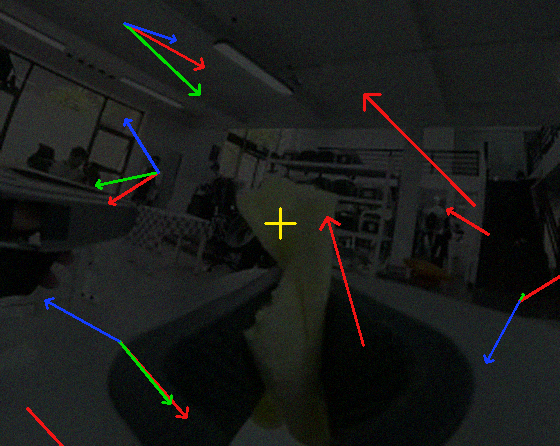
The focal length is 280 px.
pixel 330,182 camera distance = 3.86 metres
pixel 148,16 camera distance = 2.45 metres
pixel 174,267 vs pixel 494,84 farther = pixel 174,267
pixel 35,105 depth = 4.09 metres
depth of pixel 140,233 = 3.55 metres
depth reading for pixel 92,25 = 2.83 metres
